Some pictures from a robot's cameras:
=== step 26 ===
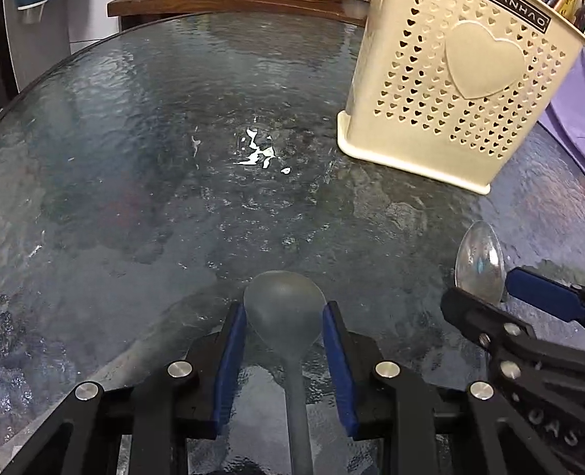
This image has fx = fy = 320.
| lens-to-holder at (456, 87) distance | 16cm |
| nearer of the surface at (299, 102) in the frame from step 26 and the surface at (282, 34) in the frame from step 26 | the surface at (299, 102) in the frame from step 26 |
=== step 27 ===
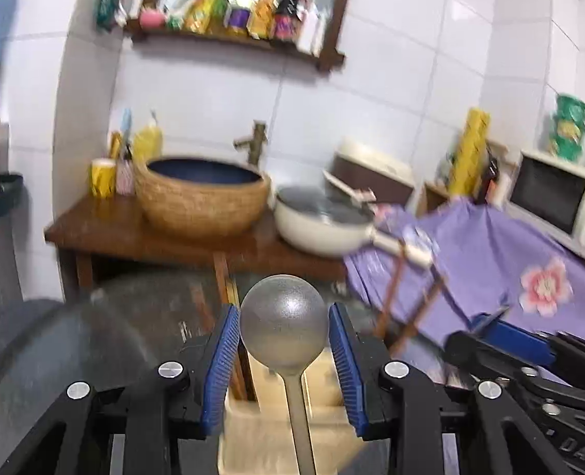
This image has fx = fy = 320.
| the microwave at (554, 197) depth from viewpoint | 73cm |
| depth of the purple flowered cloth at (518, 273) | 74cm |
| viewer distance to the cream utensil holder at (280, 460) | 24cm |
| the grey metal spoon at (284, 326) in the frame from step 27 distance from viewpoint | 11cm |
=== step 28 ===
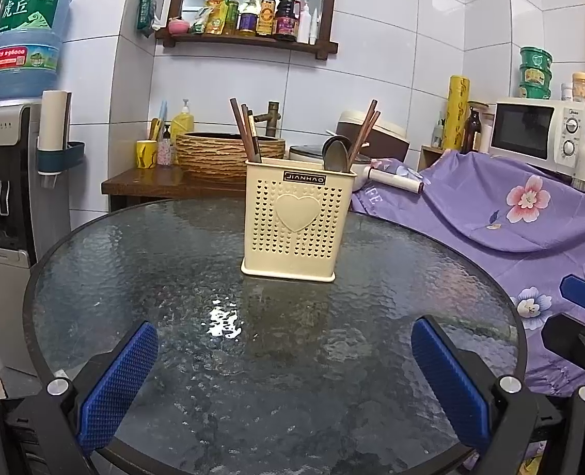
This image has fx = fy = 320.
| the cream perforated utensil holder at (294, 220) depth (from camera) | 41cm |
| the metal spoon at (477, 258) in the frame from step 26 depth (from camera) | 16cm |
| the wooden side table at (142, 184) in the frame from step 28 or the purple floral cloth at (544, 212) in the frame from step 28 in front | the purple floral cloth |
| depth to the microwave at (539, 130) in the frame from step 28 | 79cm |
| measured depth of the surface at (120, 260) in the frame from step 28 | 42cm |
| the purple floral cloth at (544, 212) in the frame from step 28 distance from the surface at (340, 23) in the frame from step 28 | 113cm |
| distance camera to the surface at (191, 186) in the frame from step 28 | 91cm |
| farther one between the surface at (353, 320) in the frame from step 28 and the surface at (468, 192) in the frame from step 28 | the surface at (468, 192) in the frame from step 28 |
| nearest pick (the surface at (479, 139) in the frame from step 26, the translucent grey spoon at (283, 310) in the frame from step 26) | the translucent grey spoon at (283, 310) in the frame from step 26 |
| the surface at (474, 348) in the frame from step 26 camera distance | 14cm |
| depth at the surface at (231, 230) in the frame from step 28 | 60cm |
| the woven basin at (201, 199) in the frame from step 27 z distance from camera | 70cm |
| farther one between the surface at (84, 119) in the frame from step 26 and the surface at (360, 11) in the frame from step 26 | the surface at (360, 11) in the frame from step 26 |
